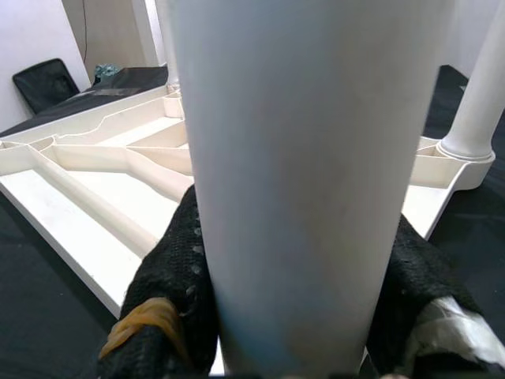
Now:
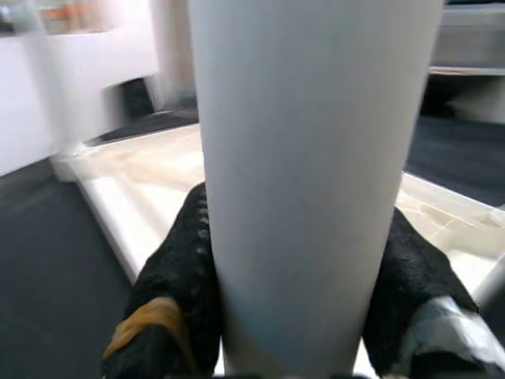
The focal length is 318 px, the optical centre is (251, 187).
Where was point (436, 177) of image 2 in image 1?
hidden
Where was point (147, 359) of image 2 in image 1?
on the gripper
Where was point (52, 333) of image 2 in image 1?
out of view
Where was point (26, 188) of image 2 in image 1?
out of view
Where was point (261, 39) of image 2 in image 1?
out of view
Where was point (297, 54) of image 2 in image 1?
out of view
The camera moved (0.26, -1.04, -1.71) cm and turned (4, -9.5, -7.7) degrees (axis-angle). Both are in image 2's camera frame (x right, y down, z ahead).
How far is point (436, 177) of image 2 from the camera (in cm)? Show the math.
Same point in image 1: hidden, so can't triangulate
Depth by eye: about 39.0 cm
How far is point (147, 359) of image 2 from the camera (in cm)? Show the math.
Same point in image 1: it moves with the camera, so can't triangulate
Depth by eye: about 5.5 cm
